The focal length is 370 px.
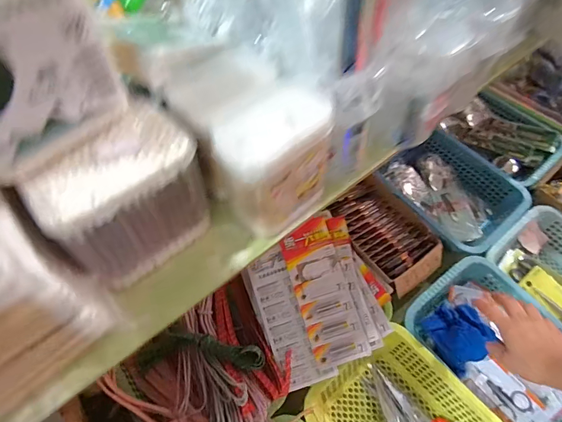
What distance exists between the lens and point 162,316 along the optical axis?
21.1 centimetres

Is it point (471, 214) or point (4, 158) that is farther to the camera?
point (471, 214)

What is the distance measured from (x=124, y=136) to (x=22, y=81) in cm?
5.0

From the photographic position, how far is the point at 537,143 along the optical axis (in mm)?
839

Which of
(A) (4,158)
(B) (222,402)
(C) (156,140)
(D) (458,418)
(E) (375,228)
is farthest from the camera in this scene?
(E) (375,228)

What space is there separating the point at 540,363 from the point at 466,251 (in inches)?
10.60

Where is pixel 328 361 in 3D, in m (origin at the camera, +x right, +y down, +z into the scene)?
(0.072, 0.229, 0.567)

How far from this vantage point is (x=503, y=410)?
60.4cm

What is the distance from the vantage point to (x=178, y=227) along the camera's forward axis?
0.223 meters

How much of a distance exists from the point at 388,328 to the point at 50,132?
584 millimetres

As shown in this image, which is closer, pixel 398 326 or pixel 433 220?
pixel 398 326

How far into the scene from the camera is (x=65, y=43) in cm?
15.5

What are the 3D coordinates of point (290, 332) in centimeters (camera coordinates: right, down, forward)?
(1.5, 19.3, 59.0)

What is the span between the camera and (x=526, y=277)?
72.1 cm

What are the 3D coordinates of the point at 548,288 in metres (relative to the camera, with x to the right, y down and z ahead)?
(0.509, 0.149, 0.709)

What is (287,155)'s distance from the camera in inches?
7.51

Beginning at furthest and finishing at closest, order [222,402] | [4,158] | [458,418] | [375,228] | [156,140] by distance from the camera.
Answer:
1. [375,228]
2. [458,418]
3. [222,402]
4. [156,140]
5. [4,158]

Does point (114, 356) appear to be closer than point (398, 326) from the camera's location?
Yes

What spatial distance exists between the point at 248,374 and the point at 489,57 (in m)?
0.506

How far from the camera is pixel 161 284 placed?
222mm

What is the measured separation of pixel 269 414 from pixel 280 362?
7.6 centimetres

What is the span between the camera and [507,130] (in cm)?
87.3

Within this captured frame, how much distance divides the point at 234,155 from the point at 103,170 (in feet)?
0.206
